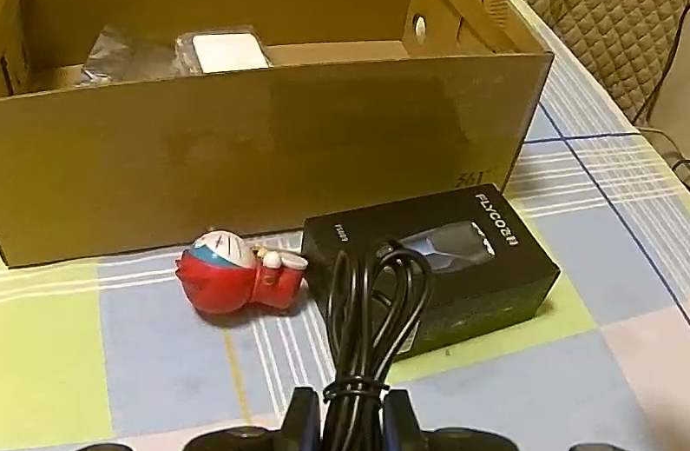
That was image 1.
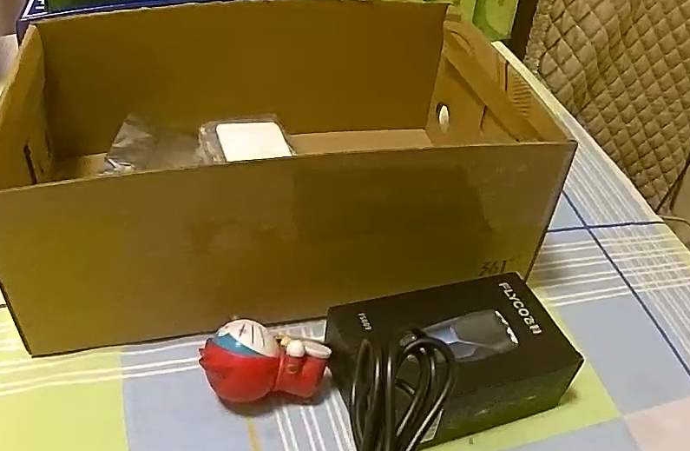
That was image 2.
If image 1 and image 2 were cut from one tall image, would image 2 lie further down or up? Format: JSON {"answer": "up"}
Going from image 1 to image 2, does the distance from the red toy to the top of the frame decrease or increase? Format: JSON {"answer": "increase"}
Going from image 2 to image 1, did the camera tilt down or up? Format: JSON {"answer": "down"}
